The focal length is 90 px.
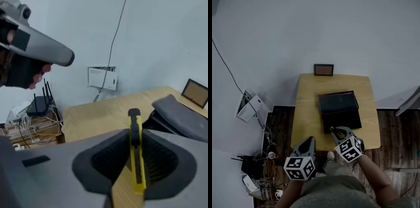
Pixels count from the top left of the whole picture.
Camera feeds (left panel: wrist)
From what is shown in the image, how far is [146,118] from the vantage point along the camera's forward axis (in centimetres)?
30.6

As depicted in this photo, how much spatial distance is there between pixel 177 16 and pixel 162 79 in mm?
435

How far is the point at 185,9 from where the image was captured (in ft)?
0.70

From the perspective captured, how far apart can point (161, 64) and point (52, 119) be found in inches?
43.43

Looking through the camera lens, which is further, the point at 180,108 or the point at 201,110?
the point at 201,110

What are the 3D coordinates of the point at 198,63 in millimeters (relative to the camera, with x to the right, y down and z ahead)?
(461, -191, 278)

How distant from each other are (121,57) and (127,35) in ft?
0.79

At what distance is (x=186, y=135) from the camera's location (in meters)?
0.16

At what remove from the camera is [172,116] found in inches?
7.56

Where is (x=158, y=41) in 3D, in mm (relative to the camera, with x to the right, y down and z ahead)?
(353, -425, 471)

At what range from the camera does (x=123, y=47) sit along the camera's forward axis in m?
0.81

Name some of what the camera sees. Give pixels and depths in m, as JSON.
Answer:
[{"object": "box", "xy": [197, 122], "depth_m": 0.173}]

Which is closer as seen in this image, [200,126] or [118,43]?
[200,126]

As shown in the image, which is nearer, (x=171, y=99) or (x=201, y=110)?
(x=171, y=99)

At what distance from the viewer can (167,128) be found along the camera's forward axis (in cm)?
19.2

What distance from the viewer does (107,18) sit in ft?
1.99

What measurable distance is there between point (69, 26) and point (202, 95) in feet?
3.32

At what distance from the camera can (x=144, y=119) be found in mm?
303
